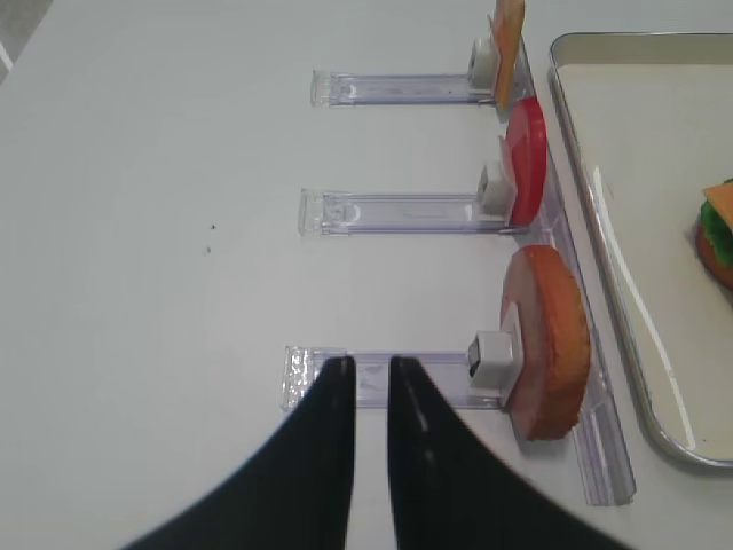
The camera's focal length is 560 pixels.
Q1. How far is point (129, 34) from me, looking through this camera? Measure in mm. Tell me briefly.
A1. I'd say 561 mm.

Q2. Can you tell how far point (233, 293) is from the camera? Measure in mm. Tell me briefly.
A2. It's roughly 381 mm from the lens.

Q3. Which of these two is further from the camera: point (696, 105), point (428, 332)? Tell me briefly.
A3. I'd go with point (696, 105).

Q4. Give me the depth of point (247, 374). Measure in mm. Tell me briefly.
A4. Somewhere near 346 mm.

